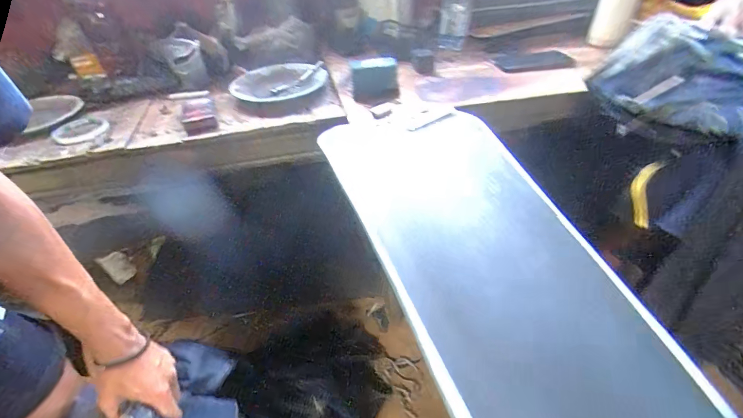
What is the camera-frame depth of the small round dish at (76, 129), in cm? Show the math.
Edges: (53, 141), (108, 121)
Actual size across the line of sight ≈ 10.6 cm
Size in the image = sqrt((108 - 53)^2 + (141 - 121)^2) = 59 px
Focal length ≈ 350 px
Depth = focal length * actual size / size in the image = 350 * 10.6 / 59 = 62.9 cm
